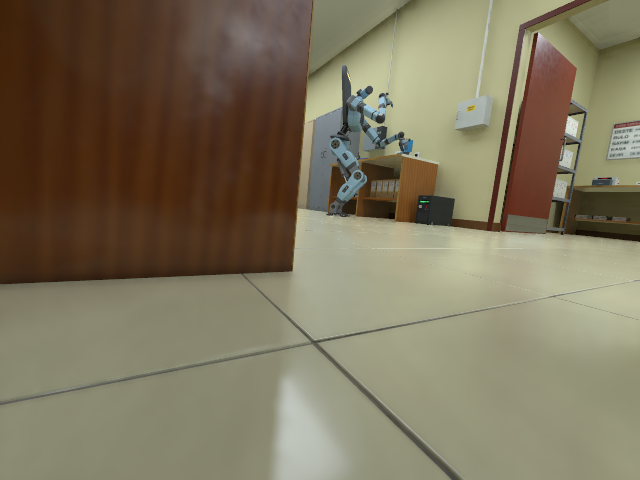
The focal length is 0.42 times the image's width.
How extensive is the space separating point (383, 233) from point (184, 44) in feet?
4.11

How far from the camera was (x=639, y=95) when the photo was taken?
4485 mm

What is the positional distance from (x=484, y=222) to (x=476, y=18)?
238.0 cm

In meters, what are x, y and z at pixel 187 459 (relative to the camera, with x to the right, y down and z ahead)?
(-0.058, 0.096, 0.124)

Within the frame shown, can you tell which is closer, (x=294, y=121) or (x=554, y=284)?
(x=294, y=121)

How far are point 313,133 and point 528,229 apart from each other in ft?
13.25

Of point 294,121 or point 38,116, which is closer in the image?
point 38,116

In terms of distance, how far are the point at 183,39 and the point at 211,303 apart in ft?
1.06

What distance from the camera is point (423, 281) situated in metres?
0.49

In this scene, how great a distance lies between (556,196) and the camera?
4057mm

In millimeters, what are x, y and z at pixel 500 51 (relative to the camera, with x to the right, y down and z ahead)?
(1945, -2031, 3055)

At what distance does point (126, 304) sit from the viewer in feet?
0.92

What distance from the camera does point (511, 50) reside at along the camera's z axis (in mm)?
2960

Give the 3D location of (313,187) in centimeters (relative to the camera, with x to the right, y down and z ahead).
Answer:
(-12.9, -104.0, 561.5)

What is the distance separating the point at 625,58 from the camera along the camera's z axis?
4.62 m

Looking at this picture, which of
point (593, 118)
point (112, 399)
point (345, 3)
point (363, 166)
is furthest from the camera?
point (593, 118)

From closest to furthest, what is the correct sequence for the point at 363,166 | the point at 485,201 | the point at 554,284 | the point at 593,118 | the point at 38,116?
the point at 38,116 < the point at 554,284 < the point at 485,201 < the point at 363,166 < the point at 593,118

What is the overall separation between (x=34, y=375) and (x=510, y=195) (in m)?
3.70

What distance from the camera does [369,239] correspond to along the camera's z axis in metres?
1.11

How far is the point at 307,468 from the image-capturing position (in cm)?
12.5

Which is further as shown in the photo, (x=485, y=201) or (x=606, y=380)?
(x=485, y=201)

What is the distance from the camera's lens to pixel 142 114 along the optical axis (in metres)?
0.34

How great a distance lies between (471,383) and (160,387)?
0.673 ft
